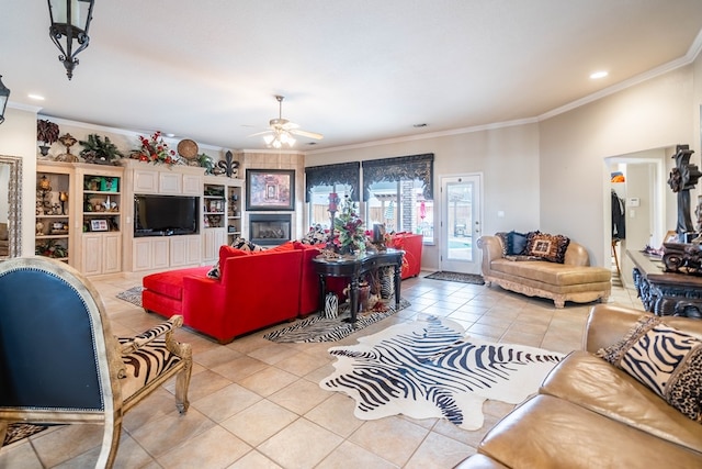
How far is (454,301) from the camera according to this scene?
180 inches

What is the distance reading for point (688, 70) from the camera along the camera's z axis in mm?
3613

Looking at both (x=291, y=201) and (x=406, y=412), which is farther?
(x=291, y=201)

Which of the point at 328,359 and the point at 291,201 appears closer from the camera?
the point at 328,359

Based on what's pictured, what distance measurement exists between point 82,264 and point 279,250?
4.66 metres

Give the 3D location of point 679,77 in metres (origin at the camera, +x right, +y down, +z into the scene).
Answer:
(3.79, -1.81, 3.70)

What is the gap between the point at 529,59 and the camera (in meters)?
3.56

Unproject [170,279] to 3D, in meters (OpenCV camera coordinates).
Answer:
(-2.06, 0.51, 3.66)

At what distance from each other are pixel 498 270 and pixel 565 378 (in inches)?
153

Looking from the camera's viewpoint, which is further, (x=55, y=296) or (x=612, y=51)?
(x=612, y=51)

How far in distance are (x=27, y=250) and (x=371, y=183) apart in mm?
6334

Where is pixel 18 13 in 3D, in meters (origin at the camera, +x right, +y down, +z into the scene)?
(-2.83, -1.88, 2.72)

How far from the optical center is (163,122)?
19.7 ft

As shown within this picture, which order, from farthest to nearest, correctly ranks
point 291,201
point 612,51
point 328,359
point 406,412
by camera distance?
point 291,201
point 612,51
point 328,359
point 406,412

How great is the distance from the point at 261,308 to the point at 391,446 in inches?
77.8

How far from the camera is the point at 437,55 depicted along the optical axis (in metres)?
3.46

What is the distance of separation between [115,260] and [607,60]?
8250 millimetres

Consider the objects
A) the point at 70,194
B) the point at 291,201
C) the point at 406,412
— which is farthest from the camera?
the point at 291,201

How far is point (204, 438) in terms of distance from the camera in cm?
179

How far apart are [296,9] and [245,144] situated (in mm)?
5685

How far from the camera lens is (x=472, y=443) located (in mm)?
1744

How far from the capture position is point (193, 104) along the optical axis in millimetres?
5055

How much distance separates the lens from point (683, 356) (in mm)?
1341
